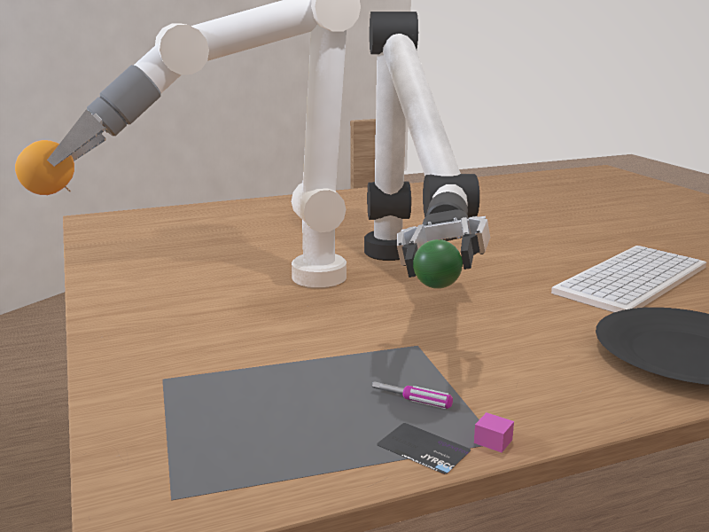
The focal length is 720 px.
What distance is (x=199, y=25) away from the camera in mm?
1059

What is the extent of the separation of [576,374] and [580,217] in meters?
0.748

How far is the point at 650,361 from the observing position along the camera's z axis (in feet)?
3.076

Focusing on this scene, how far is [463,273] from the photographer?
4.120ft

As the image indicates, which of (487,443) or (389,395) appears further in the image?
(389,395)

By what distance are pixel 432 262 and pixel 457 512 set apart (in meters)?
1.339

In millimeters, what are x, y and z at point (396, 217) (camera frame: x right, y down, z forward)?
(77, -88, 1310)

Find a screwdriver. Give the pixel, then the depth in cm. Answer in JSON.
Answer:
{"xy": [419, 395], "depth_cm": 83.8}

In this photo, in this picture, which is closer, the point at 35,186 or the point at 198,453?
the point at 198,453

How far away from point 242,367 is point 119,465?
230 mm

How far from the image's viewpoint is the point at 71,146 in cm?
98.2

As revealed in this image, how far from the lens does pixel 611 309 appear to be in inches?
43.09

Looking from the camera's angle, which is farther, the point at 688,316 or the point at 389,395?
the point at 688,316

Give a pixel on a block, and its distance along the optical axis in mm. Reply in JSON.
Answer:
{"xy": [494, 432], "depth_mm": 750}

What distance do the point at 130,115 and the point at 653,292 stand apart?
84.4 cm

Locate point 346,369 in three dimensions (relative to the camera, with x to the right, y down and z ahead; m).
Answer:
(-0.011, 0.133, 0.925)

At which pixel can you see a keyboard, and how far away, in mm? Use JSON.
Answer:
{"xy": [629, 279], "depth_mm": 1180}

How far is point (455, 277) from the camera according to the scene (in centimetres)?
81.5

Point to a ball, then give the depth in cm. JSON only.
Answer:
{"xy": [438, 263], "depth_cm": 80.2}

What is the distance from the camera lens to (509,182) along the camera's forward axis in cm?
190.2

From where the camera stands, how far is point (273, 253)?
136.0 cm
